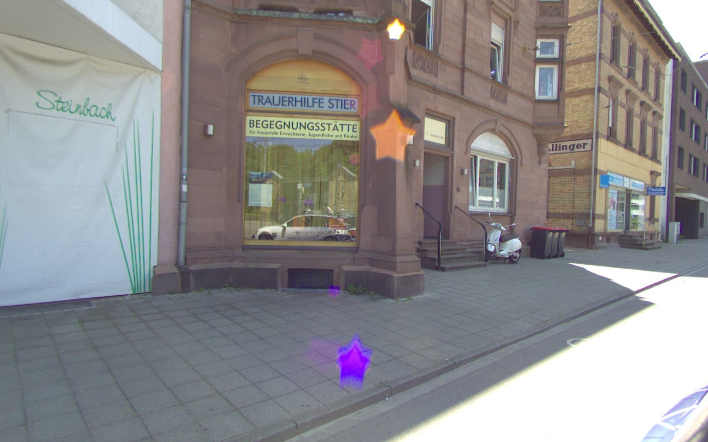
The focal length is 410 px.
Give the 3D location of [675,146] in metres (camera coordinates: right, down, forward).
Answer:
(23.96, -5.37, 31.22)

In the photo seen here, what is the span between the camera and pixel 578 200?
67.3 ft

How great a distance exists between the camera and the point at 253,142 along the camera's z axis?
7676mm

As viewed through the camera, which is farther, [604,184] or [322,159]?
[604,184]

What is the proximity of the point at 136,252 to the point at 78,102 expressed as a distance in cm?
214

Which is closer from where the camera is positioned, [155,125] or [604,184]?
[155,125]

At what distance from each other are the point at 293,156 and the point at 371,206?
1.81 m

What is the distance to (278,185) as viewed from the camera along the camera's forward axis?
7.78m

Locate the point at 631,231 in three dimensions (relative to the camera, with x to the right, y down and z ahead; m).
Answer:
(15.14, 0.57, 22.80)

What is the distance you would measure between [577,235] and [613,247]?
2167 mm

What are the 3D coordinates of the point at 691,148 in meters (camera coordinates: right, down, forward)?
(27.77, -5.74, 34.47)

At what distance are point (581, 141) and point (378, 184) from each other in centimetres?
1732

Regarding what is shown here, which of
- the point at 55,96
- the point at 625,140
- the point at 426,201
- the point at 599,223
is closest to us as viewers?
the point at 55,96

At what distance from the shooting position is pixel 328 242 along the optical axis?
748 cm

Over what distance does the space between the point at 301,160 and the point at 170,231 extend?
8.77 feet

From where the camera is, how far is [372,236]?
24.0 ft

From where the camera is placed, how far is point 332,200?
7708mm

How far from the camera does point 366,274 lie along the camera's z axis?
7.06 meters

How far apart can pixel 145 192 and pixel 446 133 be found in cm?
808

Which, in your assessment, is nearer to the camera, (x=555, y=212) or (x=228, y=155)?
(x=228, y=155)

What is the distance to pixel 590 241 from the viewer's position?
789 inches

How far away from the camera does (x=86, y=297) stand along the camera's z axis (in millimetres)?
5548

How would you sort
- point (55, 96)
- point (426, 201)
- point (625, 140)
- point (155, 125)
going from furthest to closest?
point (625, 140) > point (426, 201) > point (155, 125) > point (55, 96)
